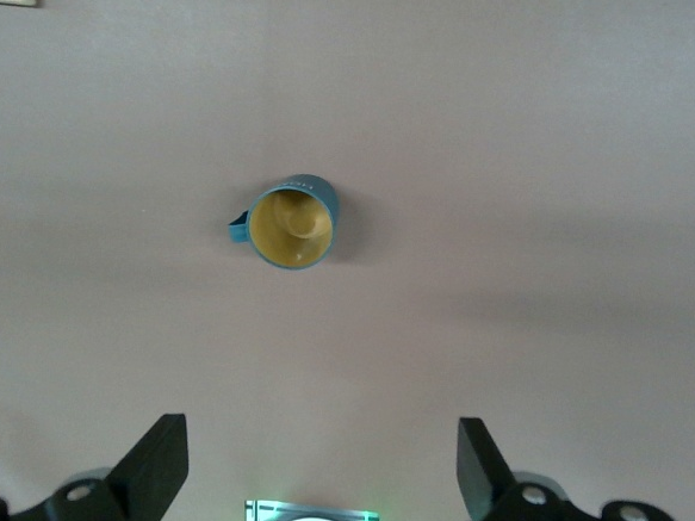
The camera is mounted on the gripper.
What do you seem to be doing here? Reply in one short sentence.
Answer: I seem to be getting ready to pick up a mug.
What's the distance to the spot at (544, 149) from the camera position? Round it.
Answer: 19 inches
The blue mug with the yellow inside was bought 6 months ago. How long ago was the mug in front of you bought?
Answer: 6 months ago
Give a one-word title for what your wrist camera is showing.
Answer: Mug
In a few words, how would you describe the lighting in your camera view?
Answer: Soft and fairly dim, with faint shadows.
